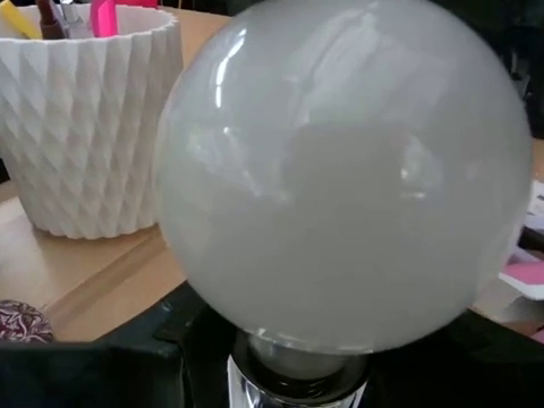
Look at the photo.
Prompt: closer one? the point at 141,76 / the point at 139,188
A) the point at 141,76
B) the point at 139,188
Response: A) the point at 141,76

Prompt: From where this photo was taken, how far away is the point at 87,49?
A) 162 mm
B) 683 mm
C) 1402 mm
D) 333 mm
Response: A) 162 mm

Prompt: What's the camera depth reading for the point at 52,319?
A) 87 mm
B) 785 mm
C) 377 mm
D) 181 mm
Response: D) 181 mm

Prompt: Which is farther away in this picture, the point at 27,268 or the point at 359,124?
A) the point at 359,124
B) the point at 27,268
Response: B) the point at 27,268

Prompt: Please compute the straight-line distance between the point at 359,124 and the point at 27,268.
A) 418 mm
B) 227 mm
C) 67 mm
D) 124 mm
Response: B) 227 mm

Prompt: The point at 167,177: less than 100 mm from camera?
A) No
B) Yes
Response: B) Yes

